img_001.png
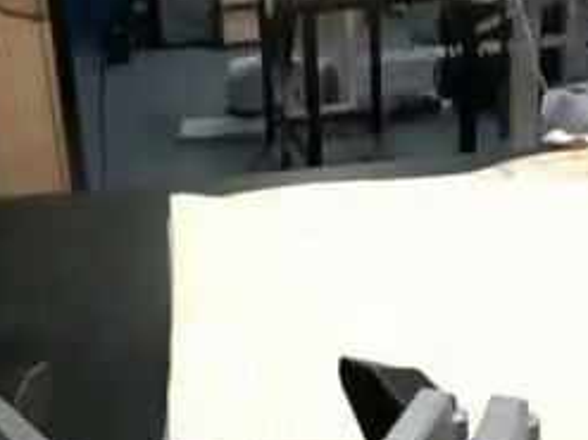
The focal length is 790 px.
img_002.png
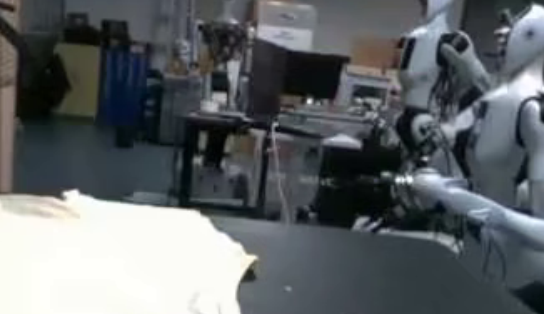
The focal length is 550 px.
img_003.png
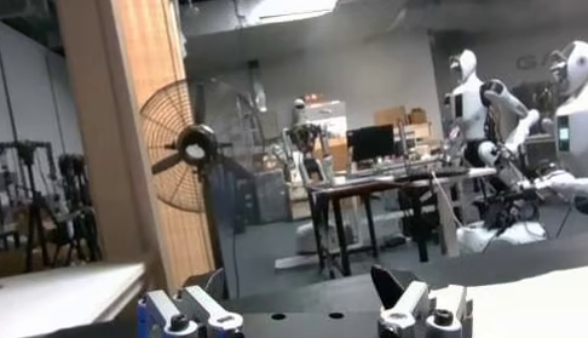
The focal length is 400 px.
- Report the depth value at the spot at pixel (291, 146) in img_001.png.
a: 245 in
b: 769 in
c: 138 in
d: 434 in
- c: 138 in
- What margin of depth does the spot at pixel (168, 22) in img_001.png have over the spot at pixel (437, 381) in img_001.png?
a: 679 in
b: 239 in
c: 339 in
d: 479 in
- b: 239 in
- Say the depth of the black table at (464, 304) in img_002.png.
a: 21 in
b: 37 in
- a: 21 in
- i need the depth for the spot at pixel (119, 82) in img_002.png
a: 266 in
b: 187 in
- a: 266 in
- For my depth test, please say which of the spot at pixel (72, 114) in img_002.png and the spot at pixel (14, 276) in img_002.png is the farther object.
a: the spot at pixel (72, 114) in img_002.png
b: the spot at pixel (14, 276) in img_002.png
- a: the spot at pixel (72, 114) in img_002.png
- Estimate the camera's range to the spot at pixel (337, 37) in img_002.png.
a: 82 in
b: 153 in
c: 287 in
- c: 287 in
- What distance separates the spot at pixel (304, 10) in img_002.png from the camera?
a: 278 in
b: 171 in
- a: 278 in
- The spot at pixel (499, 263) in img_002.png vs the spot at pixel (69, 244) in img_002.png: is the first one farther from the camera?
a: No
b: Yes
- b: Yes
